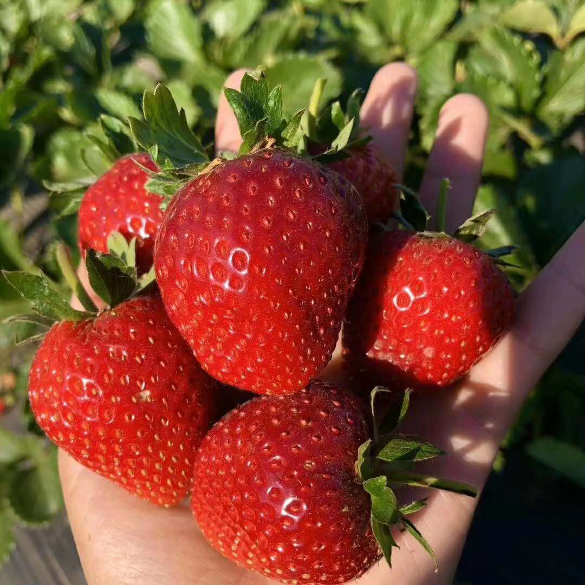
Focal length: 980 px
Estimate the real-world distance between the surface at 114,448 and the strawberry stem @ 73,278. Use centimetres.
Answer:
4 cm
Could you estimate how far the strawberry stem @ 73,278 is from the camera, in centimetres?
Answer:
23 cm
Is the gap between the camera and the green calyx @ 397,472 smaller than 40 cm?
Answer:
yes
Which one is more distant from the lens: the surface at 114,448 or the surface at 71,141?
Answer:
the surface at 71,141
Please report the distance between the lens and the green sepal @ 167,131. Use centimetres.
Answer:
22 cm
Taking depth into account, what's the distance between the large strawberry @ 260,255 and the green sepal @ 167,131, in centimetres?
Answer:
4 cm
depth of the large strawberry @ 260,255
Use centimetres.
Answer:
20 cm
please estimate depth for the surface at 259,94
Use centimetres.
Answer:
21 cm
